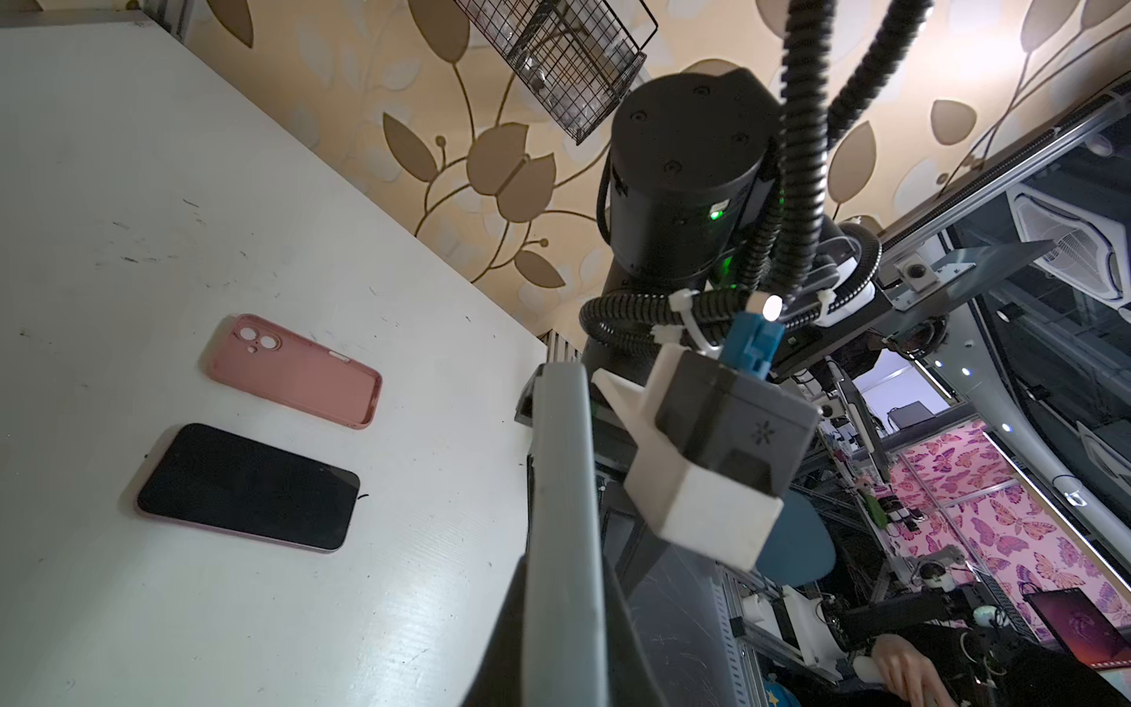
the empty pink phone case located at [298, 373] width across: 7.6 centimetres
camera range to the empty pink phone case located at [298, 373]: 41.2 centimetres
